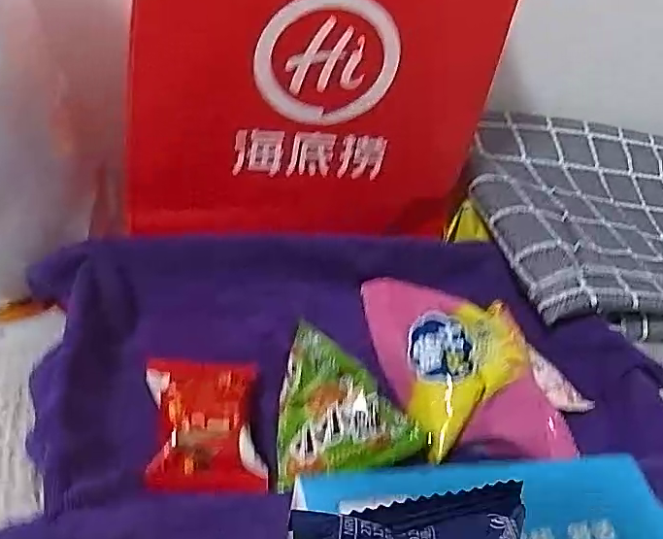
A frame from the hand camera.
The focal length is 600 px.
the spot at pixel (206, 330) to the spot at pixel (234, 473) depth separation ... 98 mm
the spot at pixel (506, 127) to the spot at pixel (391, 367) depth separation ... 217 mm
the spot at pixel (360, 173) to the spot at pixel (444, 346) depth separation ... 103 mm
spatial distance the spot at pixel (506, 127) to the spot at pixel (206, 330) ... 323 mm
